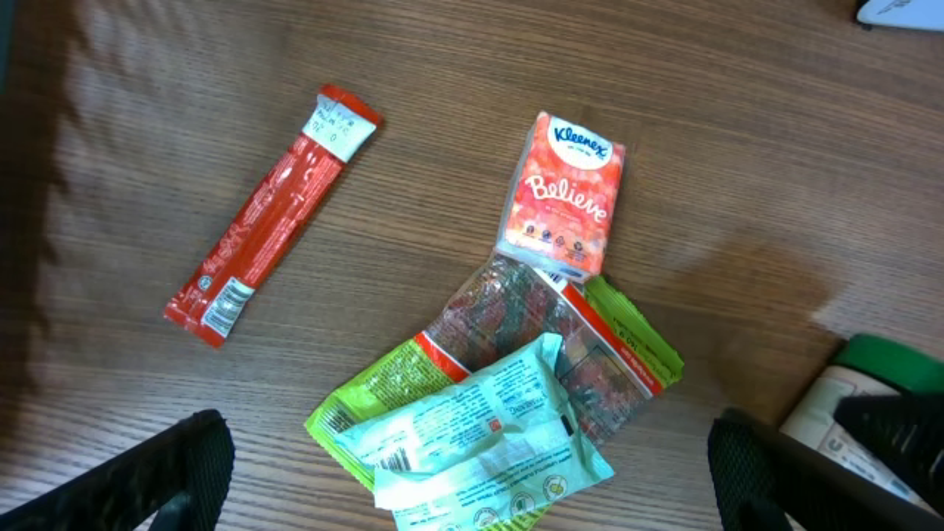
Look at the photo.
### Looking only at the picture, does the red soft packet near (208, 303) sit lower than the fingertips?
no

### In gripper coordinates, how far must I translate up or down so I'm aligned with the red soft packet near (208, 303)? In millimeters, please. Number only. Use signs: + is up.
-56

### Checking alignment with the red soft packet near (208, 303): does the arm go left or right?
left

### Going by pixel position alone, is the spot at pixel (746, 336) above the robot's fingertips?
yes

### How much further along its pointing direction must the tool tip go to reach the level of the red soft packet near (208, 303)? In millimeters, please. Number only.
146

